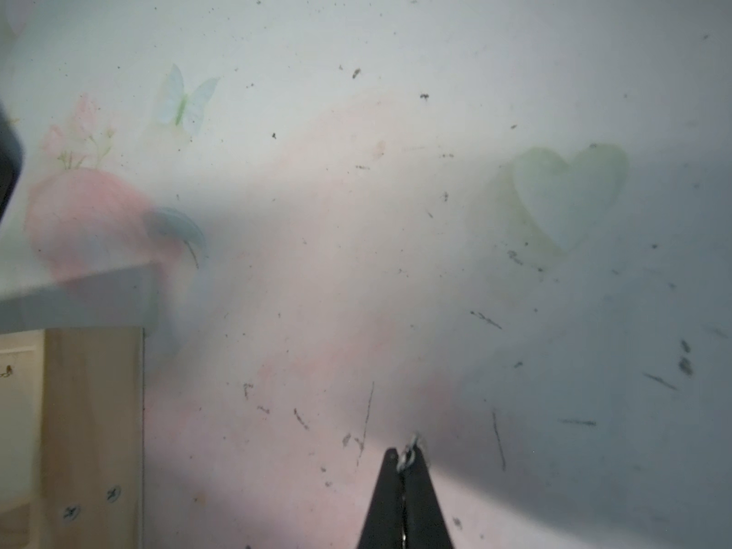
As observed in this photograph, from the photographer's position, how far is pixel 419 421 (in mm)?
111

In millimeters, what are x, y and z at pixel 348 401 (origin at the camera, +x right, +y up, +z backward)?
(-6, -48, -124)

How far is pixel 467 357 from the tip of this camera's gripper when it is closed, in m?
0.039

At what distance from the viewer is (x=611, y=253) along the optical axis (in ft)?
0.296

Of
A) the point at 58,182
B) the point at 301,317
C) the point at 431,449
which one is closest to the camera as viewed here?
the point at 431,449

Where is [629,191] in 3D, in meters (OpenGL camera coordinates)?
(0.083, 0.024, -0.090)

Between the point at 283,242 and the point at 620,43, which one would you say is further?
the point at 283,242

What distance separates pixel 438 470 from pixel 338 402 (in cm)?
4.5

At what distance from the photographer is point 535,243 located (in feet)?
0.328

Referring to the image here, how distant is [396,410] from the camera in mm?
115

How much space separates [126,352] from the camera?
0.562 ft

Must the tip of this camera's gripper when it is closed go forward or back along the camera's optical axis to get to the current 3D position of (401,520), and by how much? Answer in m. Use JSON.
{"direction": "back", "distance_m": 0.025}

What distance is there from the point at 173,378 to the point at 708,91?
0.240 meters

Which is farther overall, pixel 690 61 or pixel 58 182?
pixel 58 182

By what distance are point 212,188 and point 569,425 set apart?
0.184m

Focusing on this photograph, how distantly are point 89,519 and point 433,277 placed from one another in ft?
0.609

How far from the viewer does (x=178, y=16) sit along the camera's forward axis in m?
0.194

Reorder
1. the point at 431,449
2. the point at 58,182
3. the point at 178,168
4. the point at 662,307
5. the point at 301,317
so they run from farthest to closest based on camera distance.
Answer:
the point at 58,182 > the point at 178,168 > the point at 301,317 > the point at 431,449 > the point at 662,307

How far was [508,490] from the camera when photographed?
0.096m

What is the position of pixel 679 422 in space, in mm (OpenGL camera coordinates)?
(90, -40, -79)

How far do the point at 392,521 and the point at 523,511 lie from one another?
2.28 inches

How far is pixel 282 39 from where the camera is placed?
0.158m

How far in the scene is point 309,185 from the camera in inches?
5.62

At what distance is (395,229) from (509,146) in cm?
5.0

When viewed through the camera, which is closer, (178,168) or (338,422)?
(338,422)

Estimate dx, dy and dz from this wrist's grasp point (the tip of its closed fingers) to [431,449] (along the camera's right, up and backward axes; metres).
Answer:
(0.014, -0.006, -0.015)

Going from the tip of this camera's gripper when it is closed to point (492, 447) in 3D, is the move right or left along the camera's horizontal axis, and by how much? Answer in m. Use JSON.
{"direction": "right", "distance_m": 0.033}
